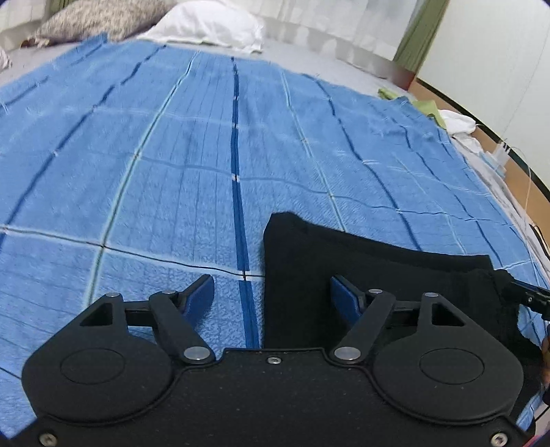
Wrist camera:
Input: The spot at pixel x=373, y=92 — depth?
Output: Its depth is about 0.899 m.
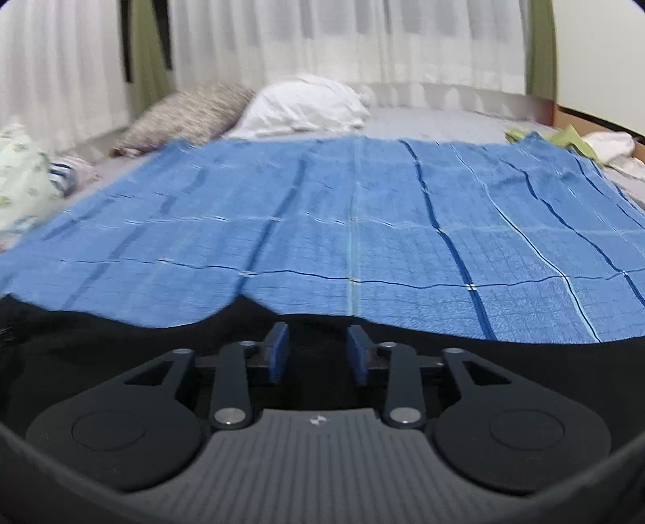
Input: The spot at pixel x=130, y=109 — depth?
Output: Its depth is about 1.400 m.
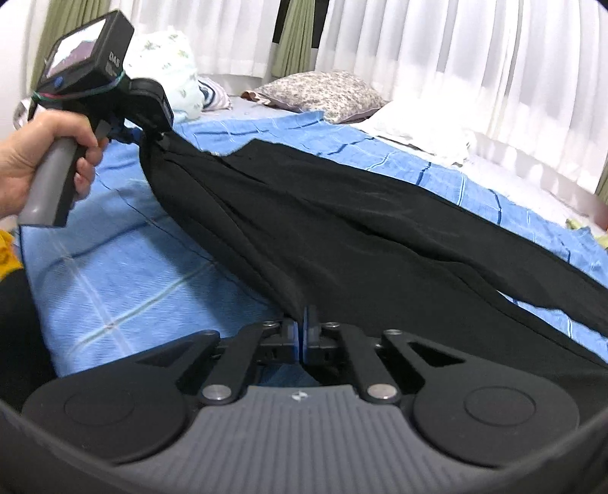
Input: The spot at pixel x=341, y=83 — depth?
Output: Its depth is about 1.237 m.
